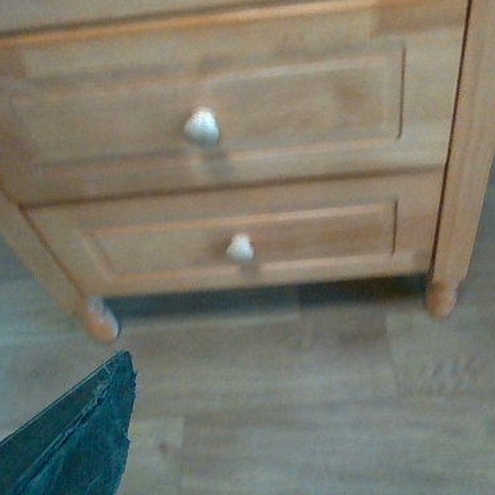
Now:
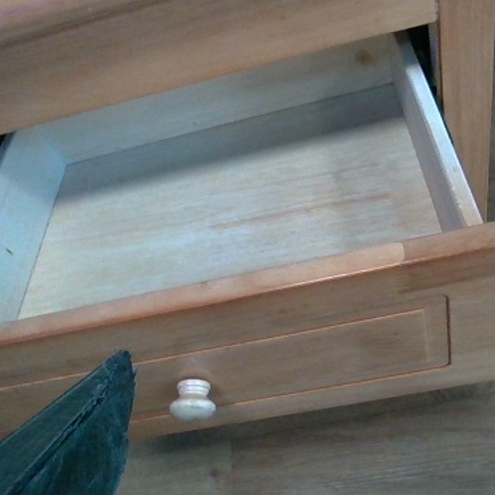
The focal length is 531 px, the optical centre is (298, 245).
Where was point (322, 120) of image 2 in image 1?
hidden
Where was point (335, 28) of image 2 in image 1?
out of view
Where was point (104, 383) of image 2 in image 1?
on the gripper
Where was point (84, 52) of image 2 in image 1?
out of view
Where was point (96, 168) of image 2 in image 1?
hidden
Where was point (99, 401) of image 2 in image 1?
on the gripper
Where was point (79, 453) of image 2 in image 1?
on the gripper
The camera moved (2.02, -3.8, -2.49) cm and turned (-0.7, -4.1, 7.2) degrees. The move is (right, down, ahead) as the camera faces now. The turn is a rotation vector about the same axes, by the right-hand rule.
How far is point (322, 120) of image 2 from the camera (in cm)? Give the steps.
In image 1: hidden, so can't triangulate
Depth by eye ≈ 47.0 cm
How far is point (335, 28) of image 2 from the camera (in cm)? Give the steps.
In image 1: out of view, so can't triangulate
Depth by eye ≈ 34.3 cm
